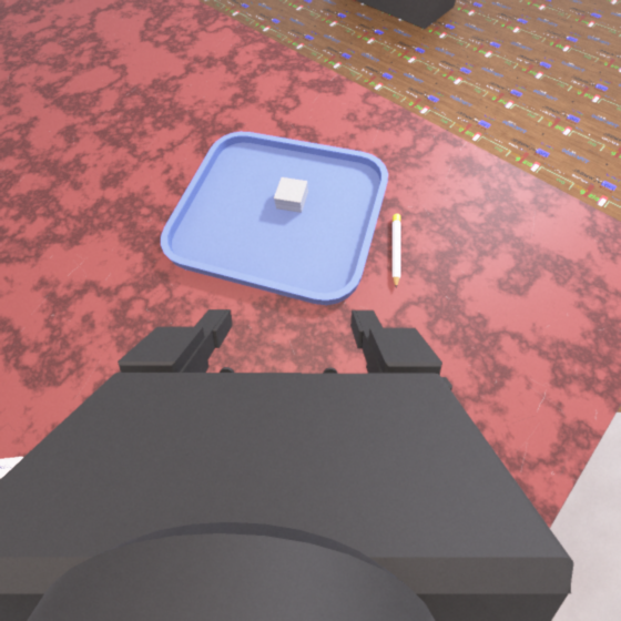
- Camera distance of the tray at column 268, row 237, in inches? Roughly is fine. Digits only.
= 12
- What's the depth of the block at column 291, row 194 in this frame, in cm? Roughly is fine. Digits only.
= 31
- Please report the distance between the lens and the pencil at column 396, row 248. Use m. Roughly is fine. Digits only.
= 0.30
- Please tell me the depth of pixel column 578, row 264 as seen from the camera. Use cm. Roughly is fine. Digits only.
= 29
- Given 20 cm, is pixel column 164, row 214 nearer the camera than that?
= No
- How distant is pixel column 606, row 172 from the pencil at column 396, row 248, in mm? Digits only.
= 1589
